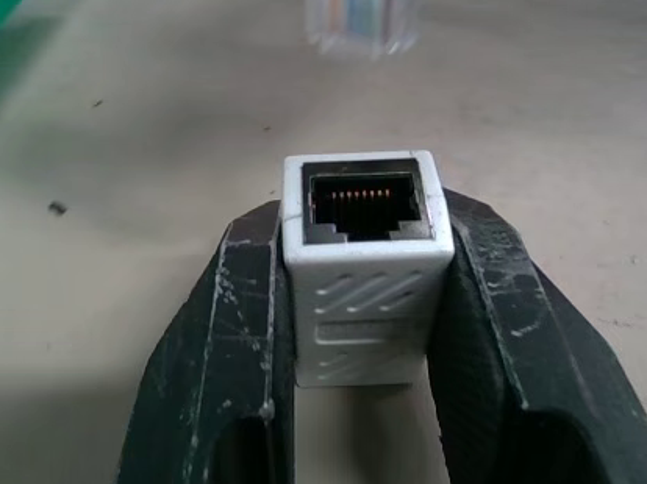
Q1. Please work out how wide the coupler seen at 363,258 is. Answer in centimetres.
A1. ~2.0 cm

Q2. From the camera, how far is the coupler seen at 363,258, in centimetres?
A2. ~7.5 cm

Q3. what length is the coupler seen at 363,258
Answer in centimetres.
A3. ~3.4 cm

